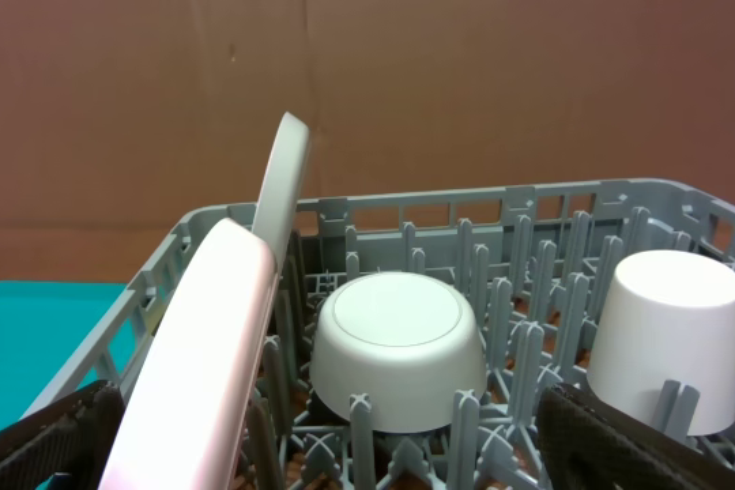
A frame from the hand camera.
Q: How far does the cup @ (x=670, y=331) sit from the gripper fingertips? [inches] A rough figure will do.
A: 9 inches
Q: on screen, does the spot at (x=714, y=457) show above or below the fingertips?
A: below
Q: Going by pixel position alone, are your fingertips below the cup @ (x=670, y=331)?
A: yes
